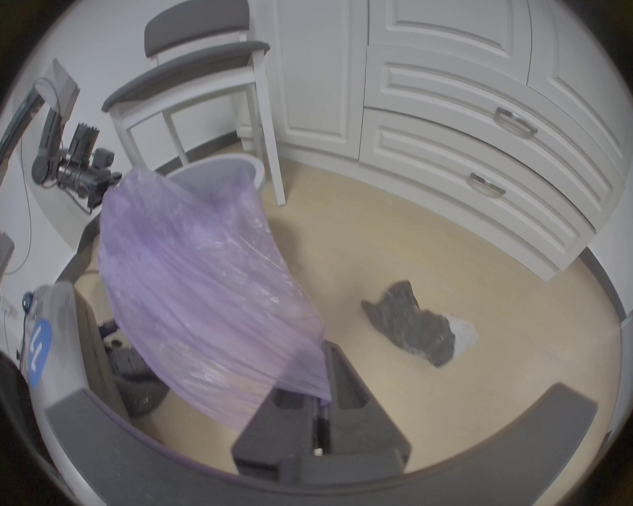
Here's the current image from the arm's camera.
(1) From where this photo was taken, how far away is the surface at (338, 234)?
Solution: 17.6 inches.
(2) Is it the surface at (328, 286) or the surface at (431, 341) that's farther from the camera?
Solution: The surface at (328, 286).
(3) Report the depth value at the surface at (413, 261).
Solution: 15.1 inches.
